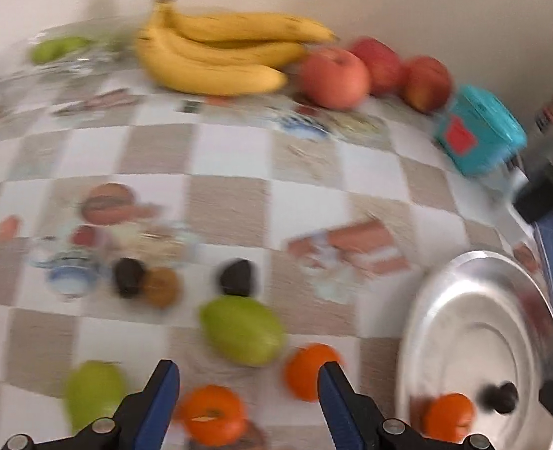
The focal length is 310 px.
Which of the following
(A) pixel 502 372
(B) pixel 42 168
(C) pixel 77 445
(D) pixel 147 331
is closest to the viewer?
(C) pixel 77 445

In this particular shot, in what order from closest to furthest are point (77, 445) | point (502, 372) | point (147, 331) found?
point (77, 445) → point (147, 331) → point (502, 372)

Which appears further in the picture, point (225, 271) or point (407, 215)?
point (407, 215)

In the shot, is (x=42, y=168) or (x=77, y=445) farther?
(x=42, y=168)

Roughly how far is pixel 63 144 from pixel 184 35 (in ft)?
0.589

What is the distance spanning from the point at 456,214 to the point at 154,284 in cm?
28.6

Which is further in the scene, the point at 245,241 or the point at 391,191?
the point at 391,191

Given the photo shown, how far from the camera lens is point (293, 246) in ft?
0.745

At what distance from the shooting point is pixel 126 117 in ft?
0.895

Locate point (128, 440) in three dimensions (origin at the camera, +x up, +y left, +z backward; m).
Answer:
(-0.054, 0.038, -0.058)

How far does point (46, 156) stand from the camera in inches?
9.35

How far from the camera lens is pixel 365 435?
66 millimetres

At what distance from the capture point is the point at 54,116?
0.269 metres

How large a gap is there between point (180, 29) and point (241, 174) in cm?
20.4

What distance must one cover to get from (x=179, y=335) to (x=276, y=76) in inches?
10.36

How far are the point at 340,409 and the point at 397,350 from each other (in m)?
0.144

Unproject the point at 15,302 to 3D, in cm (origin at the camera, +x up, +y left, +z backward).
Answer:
(-5.0, 20.3, -16.9)

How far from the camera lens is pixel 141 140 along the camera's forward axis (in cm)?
25.8

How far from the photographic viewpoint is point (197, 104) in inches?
11.47

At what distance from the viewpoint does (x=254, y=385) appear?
175 millimetres

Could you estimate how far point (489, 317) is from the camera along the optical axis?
228 millimetres

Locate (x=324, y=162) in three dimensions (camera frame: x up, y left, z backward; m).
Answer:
(0.058, -0.044, -0.274)

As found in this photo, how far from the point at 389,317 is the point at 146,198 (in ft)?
0.690
